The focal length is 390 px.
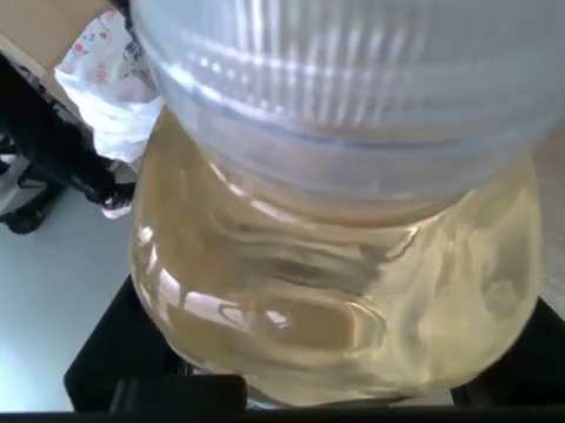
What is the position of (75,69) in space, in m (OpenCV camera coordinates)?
(-0.299, -0.205, 0.543)

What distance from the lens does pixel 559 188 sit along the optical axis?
29.3 centimetres

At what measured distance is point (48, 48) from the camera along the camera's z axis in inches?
31.01

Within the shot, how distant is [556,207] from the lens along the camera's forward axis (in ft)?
0.94

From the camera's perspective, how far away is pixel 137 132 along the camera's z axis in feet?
1.59

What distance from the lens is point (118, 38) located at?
58.8 centimetres

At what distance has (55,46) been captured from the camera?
79.3cm

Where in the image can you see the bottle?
[345,270]

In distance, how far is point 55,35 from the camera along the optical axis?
0.79 m

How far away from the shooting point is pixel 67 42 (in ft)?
2.63
